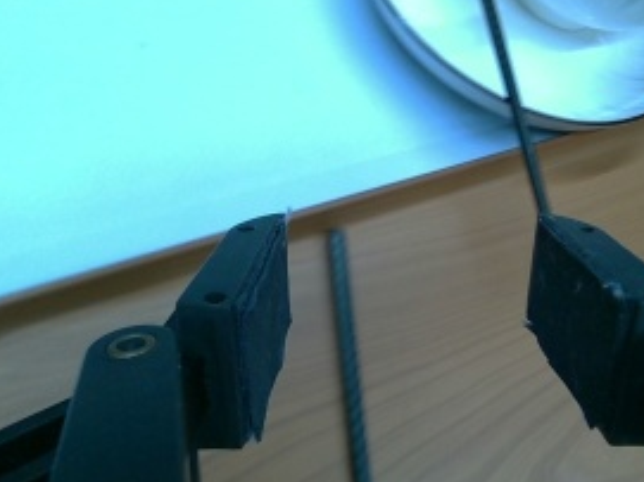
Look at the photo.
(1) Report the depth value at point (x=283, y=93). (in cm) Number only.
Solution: 21.8
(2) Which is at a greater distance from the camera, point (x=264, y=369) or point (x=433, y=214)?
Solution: point (x=433, y=214)
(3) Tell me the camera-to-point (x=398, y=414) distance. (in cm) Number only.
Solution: 17.2
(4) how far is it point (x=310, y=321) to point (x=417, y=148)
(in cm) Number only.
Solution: 9.3
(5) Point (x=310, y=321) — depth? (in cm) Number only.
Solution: 17.9
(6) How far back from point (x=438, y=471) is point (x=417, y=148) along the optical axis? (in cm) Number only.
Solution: 5.5
